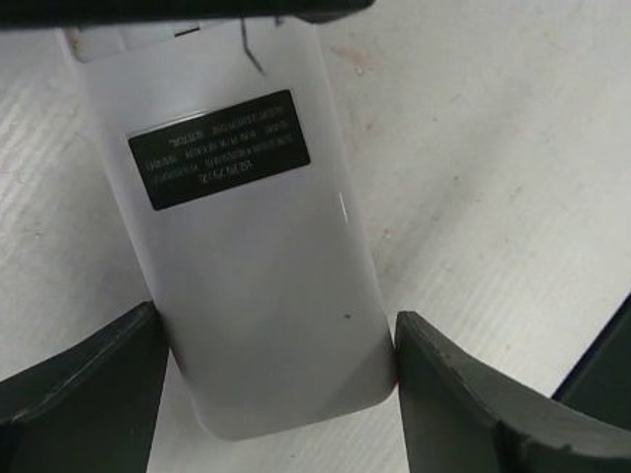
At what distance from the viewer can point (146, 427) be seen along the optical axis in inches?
5.01

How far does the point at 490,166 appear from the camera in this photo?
16.8 cm

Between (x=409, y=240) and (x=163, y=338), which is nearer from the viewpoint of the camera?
(x=163, y=338)

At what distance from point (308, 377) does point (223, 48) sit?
79 millimetres

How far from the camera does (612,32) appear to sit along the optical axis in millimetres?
169

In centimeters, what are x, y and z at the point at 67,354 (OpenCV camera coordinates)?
(-4.7, 2.2, 10.4)

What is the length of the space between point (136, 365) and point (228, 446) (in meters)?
0.061

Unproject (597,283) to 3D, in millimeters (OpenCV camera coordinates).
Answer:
(93, 16, 189)

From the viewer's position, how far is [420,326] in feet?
0.416

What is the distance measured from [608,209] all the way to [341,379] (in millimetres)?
107

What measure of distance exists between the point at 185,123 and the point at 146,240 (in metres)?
0.028

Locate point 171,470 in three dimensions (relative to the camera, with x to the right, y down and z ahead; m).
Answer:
(-0.043, 0.069, 0.164)

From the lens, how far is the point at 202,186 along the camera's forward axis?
0.125m

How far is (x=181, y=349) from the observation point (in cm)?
13.4

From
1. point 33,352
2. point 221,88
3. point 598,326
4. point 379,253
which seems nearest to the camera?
point 221,88

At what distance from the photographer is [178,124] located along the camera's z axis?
12.1 centimetres

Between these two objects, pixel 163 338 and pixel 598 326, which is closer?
pixel 163 338

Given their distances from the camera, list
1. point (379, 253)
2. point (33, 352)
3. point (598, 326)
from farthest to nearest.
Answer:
point (598, 326) → point (379, 253) → point (33, 352)

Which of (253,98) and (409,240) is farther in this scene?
(409,240)

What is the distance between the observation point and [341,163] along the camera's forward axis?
0.434 ft

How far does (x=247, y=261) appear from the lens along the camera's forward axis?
0.131 meters

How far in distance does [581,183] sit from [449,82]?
2.19 inches

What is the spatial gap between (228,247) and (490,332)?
0.097m
